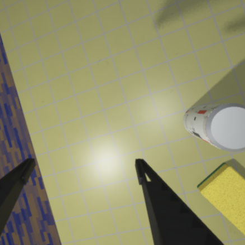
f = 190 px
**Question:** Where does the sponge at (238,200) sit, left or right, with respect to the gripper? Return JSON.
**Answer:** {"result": "right"}

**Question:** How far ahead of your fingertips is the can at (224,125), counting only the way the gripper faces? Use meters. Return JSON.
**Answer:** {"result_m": 0.08}

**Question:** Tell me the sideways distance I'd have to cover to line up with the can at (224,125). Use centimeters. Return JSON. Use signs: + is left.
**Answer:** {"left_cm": -14}

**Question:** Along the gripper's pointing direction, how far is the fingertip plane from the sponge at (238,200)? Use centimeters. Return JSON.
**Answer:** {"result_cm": 12}

